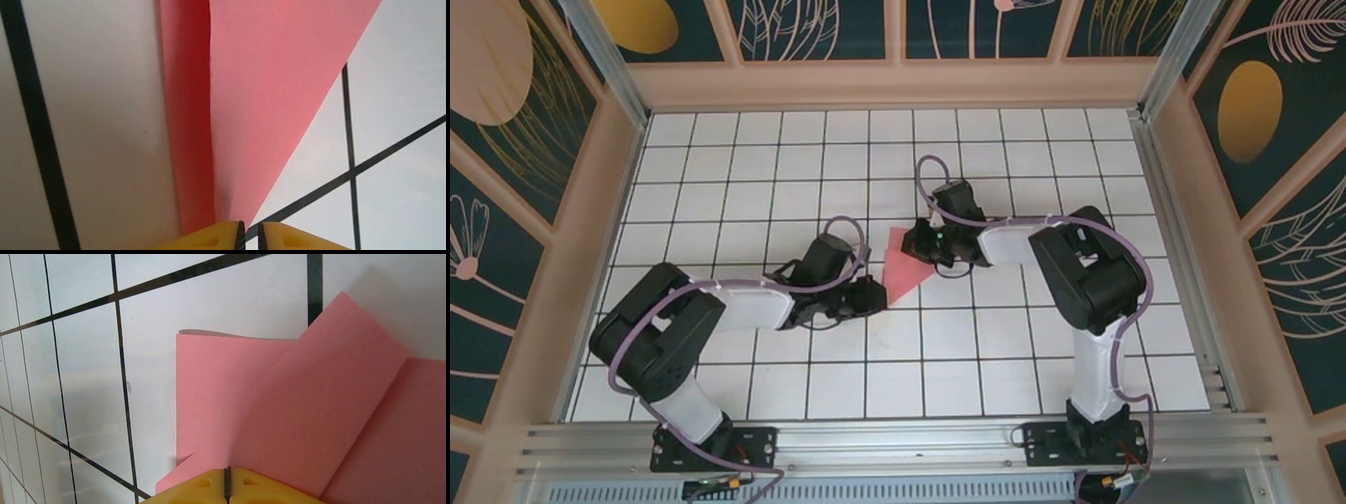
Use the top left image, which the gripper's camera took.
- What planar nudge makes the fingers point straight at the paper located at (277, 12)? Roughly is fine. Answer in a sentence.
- Move 1 cm right and 5 cm up to align with the paper located at (277, 12).
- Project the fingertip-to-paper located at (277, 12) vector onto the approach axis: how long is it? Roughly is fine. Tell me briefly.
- 4 cm more.
